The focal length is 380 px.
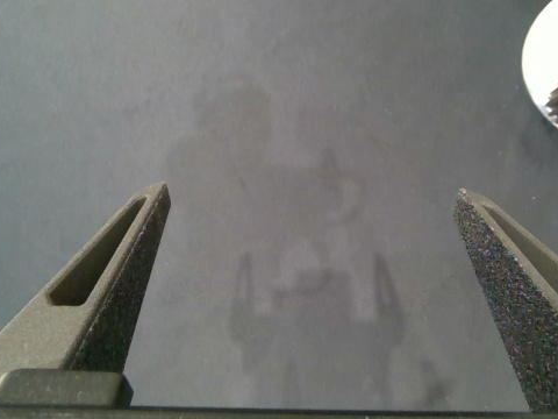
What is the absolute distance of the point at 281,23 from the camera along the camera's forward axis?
0.32 m

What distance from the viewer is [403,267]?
0.29 meters

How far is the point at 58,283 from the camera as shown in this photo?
0.08 metres

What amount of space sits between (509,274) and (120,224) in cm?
10.0

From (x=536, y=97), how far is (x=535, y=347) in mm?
284

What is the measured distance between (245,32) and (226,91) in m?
0.06

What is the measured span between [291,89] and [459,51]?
14.3 cm

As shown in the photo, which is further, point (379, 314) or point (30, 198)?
point (30, 198)

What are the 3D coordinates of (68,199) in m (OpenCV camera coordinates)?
(-0.176, -0.008, 0.314)

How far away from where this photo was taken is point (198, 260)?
0.991 ft

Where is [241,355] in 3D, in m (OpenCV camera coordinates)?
(-0.029, 0.113, 0.291)

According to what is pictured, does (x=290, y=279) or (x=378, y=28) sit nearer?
(x=290, y=279)

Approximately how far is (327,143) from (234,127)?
0.08 m

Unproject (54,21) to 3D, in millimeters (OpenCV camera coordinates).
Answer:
(-202, -169, 335)

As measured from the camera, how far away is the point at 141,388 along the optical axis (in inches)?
11.51

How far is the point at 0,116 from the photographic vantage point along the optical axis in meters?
0.33

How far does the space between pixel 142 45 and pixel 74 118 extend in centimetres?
8.5

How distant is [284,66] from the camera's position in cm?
31.7

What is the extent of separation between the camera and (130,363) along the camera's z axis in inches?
11.61

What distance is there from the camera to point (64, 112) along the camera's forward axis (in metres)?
0.32
